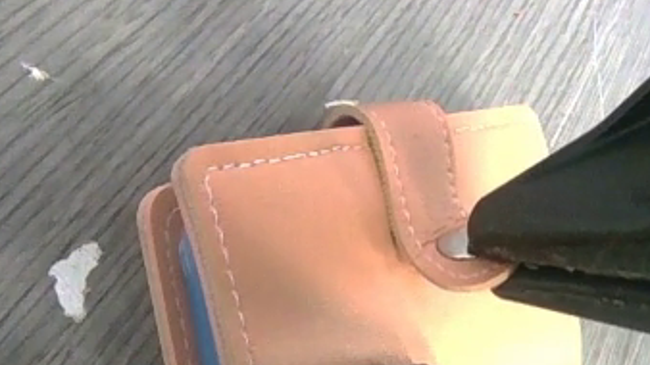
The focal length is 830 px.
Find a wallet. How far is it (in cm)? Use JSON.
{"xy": [318, 281], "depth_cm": 12.8}
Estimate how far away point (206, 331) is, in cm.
12.1
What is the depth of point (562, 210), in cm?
13.1
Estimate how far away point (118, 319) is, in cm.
11.7
